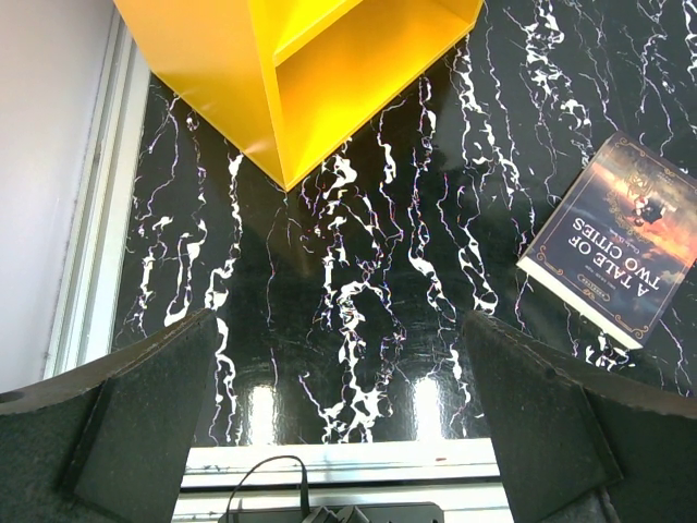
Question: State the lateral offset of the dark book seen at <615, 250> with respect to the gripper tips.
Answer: Right 11.1 in.

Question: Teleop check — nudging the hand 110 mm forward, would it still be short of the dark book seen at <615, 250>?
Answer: Yes.

